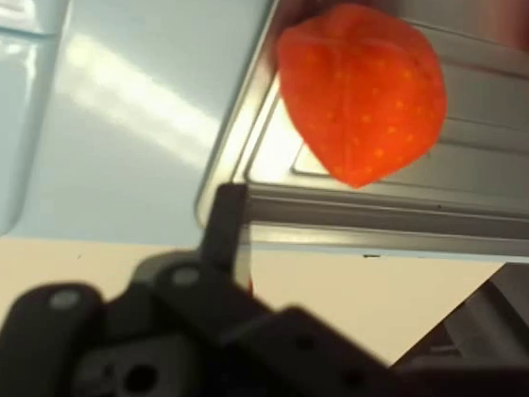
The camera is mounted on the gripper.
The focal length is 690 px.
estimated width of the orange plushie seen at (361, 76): 4.8cm
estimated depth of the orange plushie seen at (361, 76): 19.8cm
